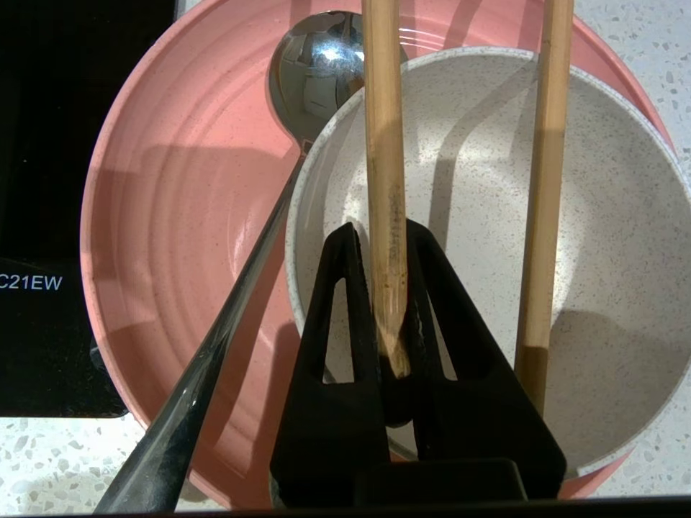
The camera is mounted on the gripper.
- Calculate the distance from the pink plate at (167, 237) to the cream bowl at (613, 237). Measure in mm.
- around 154mm
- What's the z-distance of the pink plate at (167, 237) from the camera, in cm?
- around 16.1cm
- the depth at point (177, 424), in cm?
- around 12.7cm
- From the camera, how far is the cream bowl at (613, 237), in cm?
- around 16.0cm
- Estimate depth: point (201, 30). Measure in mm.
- around 157mm
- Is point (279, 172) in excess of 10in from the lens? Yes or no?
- no
